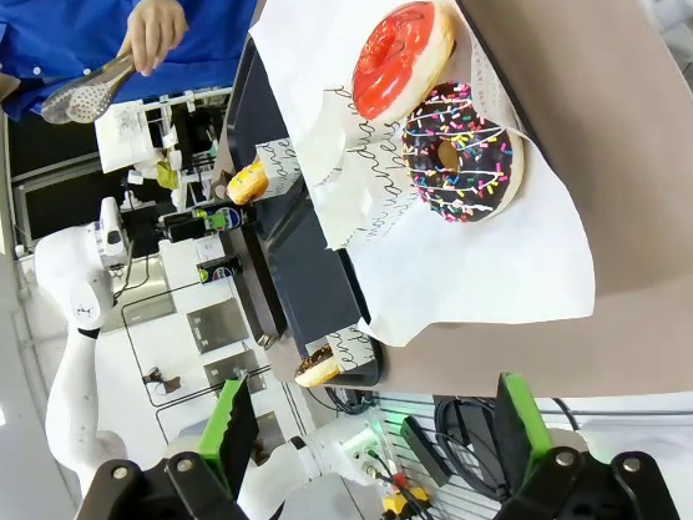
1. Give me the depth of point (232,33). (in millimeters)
712 mm
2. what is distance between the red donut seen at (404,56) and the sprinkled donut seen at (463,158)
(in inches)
2.9 in
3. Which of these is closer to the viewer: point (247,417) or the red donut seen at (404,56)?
point (247,417)
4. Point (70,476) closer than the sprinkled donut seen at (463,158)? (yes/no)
no
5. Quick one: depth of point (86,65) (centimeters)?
64.7 cm
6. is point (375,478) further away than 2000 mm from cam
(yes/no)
no
